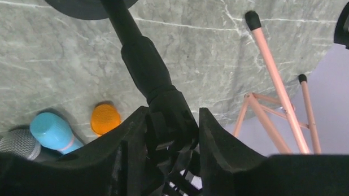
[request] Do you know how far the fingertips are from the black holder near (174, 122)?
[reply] ~1.5 cm
